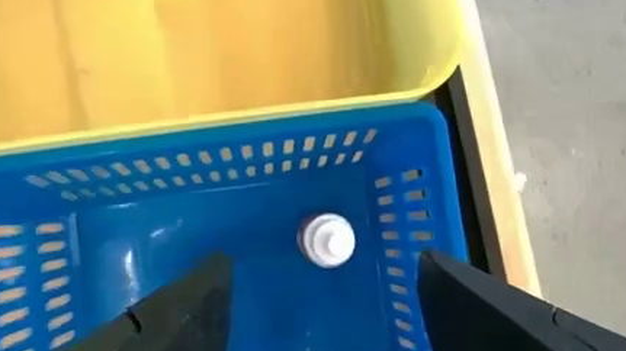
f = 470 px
[request] Tell me if the gripper is on the right or left side of the blue slotted plastic tray located at (87, 221) as shown in the photo.
[reply] right
[request] Getting the blue slotted plastic tray located at (87, 221) to the small white vial means moving it which way on screen, right or left?
[reply] right
